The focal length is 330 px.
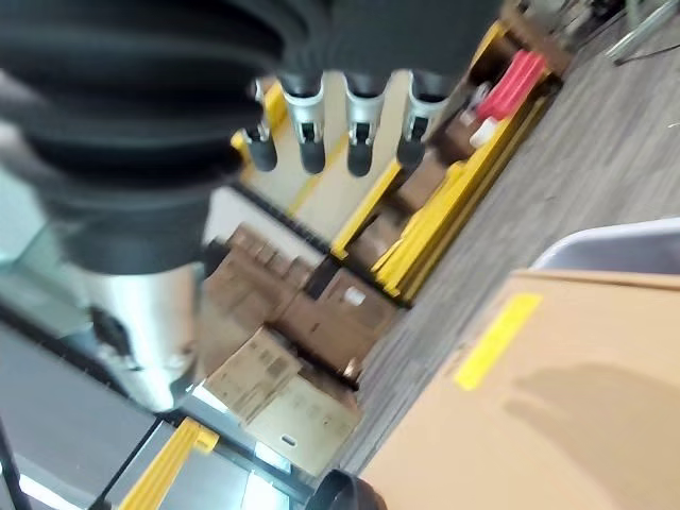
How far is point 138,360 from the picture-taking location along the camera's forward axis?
6.11 inches

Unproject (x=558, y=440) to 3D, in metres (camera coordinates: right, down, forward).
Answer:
(0.122, 0.088, 0.174)

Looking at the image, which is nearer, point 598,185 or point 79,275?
point 79,275

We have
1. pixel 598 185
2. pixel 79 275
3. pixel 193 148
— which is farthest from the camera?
pixel 598 185

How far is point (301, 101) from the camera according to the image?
0.537ft

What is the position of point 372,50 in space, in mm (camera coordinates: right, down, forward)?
(10, -47, 72)

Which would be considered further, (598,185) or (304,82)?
(598,185)

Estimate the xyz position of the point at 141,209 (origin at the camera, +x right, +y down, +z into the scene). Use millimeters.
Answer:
(-48, -16, 89)

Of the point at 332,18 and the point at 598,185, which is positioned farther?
the point at 598,185

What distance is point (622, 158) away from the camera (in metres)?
1.200

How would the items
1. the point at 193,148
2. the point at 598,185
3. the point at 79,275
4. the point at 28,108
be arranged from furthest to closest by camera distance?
1. the point at 598,185
2. the point at 79,275
3. the point at 193,148
4. the point at 28,108

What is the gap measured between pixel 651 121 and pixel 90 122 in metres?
1.732

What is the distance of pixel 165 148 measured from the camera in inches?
3.25

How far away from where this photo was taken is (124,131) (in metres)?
0.067

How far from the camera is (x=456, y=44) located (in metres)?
0.088

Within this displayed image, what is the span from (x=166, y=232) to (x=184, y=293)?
0.042 meters

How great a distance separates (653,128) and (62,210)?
169.5cm

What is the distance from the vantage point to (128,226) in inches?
3.40

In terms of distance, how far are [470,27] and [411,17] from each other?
0.80 inches

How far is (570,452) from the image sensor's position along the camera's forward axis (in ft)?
0.543

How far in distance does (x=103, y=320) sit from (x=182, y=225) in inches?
2.54

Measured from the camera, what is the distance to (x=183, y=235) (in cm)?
10.9

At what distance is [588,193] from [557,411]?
54.36 inches
